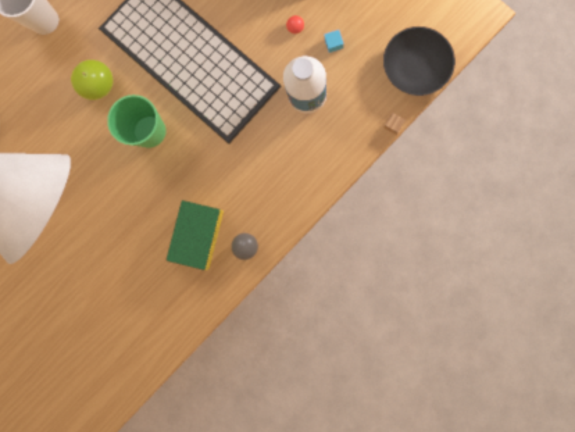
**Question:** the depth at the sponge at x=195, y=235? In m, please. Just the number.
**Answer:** 1.063

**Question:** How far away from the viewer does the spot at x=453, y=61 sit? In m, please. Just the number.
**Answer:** 1.056

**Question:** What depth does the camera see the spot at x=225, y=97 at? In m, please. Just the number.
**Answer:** 1.096

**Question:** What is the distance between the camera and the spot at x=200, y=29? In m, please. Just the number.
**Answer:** 1.106

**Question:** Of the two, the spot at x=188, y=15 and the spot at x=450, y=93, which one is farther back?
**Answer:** spot at x=450, y=93

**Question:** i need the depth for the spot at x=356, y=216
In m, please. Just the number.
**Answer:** 1.924

